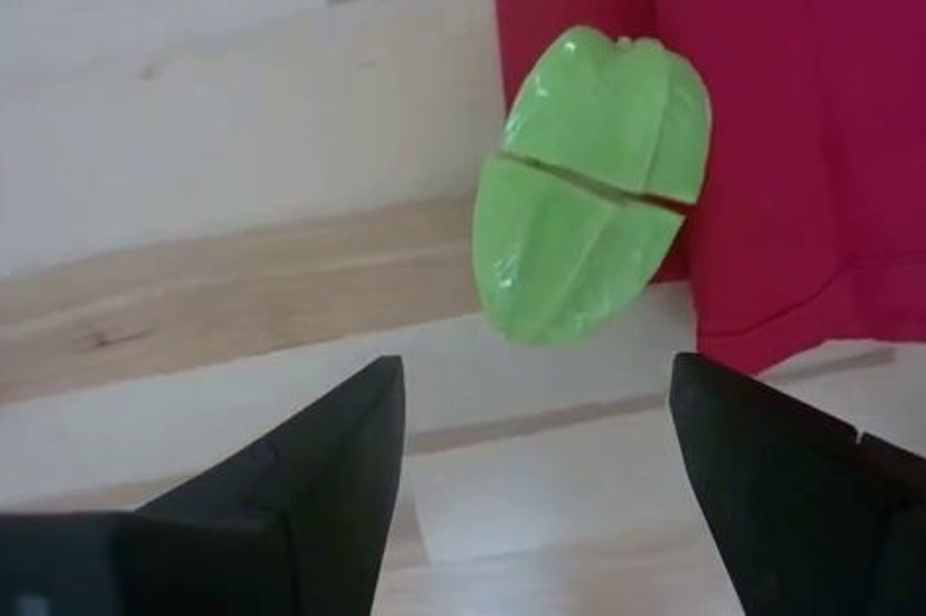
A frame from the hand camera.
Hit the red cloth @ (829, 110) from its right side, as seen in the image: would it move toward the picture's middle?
yes
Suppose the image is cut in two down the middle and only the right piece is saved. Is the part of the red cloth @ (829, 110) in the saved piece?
yes
